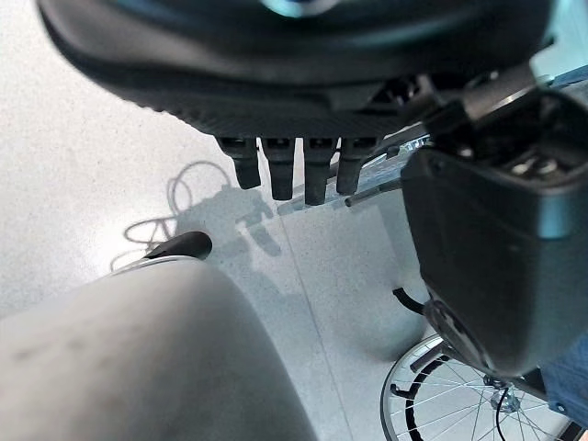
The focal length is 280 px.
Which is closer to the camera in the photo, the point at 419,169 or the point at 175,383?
the point at 419,169

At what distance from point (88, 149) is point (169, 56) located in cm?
58.2

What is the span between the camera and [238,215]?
55.8 centimetres

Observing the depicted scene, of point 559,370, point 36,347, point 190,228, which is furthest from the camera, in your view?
point 190,228

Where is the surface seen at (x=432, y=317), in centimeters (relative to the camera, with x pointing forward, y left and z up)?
(8.1, -3.6, -2.5)

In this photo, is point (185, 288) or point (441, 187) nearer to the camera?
point (441, 187)

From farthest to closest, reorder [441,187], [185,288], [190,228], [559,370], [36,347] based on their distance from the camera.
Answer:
1. [190,228]
2. [559,370]
3. [185,288]
4. [36,347]
5. [441,187]

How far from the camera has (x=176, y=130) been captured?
530mm

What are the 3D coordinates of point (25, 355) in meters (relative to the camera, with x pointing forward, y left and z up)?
(0.118, 0.121, -0.054)

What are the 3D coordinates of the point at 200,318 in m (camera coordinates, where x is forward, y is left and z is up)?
(0.136, 0.052, -0.043)

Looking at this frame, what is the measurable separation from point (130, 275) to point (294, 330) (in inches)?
18.96

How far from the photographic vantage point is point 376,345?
659 mm

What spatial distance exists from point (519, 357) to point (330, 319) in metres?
0.581

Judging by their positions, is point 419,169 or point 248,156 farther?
point 248,156

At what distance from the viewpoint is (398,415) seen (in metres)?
0.610

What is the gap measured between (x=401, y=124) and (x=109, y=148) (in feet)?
1.927

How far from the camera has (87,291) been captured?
0.448 feet

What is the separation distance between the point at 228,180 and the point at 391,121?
53.1 centimetres

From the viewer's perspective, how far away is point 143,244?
520 mm

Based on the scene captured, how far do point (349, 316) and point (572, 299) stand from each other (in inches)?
24.10

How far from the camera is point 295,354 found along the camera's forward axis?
0.583m

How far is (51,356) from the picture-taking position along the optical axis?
9.8 cm

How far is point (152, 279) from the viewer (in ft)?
0.467
